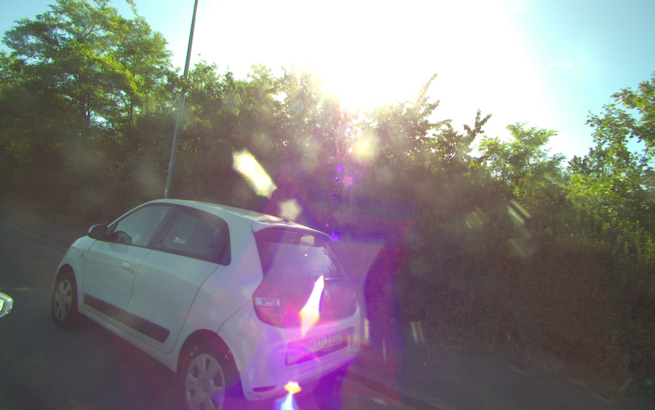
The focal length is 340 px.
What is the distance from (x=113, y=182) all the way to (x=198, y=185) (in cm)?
485

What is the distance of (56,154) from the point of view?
645 inches

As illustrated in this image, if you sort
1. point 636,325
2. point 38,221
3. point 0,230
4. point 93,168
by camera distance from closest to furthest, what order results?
1. point 636,325
2. point 0,230
3. point 38,221
4. point 93,168

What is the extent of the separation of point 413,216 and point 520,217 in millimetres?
1878

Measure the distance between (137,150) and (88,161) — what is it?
5.94ft

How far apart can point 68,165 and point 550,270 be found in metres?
19.2

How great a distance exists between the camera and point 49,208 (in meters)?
13.8

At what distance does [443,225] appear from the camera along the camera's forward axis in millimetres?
5605

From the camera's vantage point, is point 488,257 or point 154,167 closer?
point 488,257

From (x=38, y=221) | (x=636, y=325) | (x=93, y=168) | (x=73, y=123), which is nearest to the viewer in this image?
(x=636, y=325)

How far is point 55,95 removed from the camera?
1442 cm

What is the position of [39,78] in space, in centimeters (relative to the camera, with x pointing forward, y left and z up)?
(1304, 1122, 505)

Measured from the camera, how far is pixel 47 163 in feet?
52.7

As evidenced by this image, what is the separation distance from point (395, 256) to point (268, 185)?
441 cm

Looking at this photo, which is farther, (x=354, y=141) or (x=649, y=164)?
(x=354, y=141)

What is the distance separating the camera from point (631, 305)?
4053 mm

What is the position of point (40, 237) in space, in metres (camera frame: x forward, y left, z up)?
(9.27, 7.94, -0.63)

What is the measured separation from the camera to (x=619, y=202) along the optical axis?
5.80 m

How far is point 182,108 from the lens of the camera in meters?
9.41

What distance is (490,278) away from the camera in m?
4.85

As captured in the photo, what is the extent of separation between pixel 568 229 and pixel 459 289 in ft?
7.41

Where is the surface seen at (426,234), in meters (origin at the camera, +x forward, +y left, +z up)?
(5.42, -1.57, -0.32)

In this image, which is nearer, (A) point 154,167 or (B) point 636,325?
(B) point 636,325
